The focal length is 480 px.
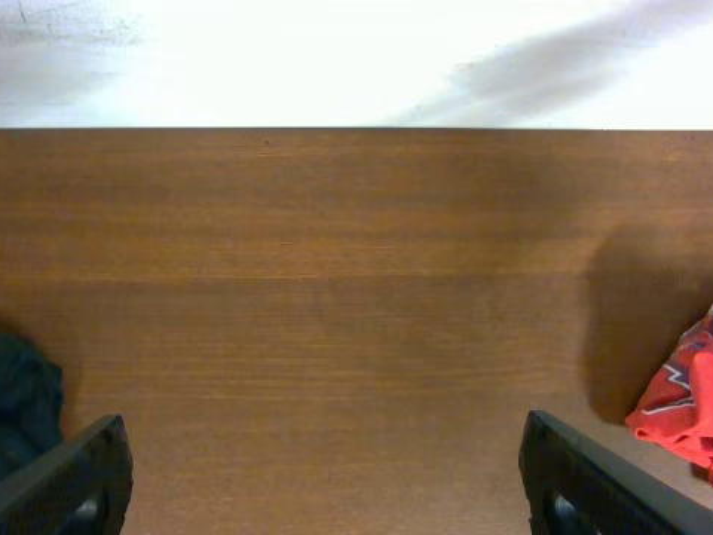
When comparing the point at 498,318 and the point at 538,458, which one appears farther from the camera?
the point at 498,318

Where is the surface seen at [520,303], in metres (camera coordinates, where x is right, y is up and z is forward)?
(0.147, -0.033, 0.443)

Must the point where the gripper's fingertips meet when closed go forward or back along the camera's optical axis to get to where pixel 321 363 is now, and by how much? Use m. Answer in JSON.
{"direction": "forward", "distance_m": 0.313}

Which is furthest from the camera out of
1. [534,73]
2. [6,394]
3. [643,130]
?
[643,130]

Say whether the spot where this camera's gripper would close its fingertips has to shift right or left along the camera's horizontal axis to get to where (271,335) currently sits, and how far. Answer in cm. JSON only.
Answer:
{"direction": "left", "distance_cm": 6.7}

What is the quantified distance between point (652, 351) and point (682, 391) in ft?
0.178

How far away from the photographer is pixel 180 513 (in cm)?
36.5

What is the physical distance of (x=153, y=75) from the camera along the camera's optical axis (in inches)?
14.81

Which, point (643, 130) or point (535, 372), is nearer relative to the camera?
point (535, 372)

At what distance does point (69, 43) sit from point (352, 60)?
0.209m

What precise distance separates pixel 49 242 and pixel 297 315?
0.227m

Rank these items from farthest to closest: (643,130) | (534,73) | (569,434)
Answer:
(643,130) → (534,73) → (569,434)

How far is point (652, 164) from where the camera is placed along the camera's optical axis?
498 millimetres

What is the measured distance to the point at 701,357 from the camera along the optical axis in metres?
0.379

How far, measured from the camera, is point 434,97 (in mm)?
432

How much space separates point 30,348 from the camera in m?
0.367

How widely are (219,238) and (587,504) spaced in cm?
39.0

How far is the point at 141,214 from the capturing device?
16.66 inches

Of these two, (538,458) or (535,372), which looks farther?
(535,372)

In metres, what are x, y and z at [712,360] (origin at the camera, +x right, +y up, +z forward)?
(0.268, -0.070, 0.376)

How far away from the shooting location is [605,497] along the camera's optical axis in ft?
0.229

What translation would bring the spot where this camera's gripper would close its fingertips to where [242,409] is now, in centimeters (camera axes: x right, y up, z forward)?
(-8.7, -8.3, 29.6)

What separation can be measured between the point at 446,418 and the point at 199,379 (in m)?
0.208

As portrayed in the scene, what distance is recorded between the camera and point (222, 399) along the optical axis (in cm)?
39.1

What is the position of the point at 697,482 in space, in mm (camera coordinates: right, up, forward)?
(288, -182, 421)

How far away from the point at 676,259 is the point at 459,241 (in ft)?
0.695

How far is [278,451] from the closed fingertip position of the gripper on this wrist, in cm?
31.8
